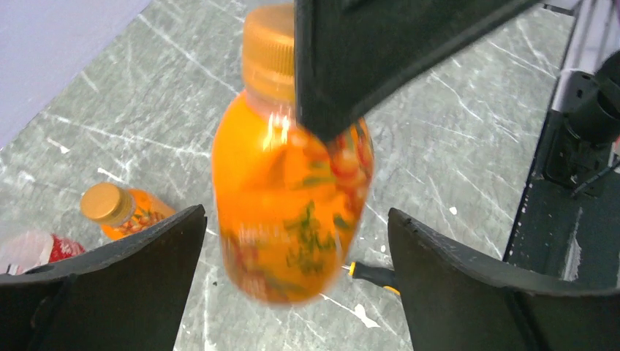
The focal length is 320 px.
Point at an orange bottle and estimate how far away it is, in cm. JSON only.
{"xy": [126, 210], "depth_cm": 31.9}
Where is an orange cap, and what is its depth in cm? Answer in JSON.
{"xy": [270, 21], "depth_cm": 8.7}
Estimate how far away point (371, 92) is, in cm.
7.6
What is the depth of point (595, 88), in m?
0.40
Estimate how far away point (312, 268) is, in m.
0.11
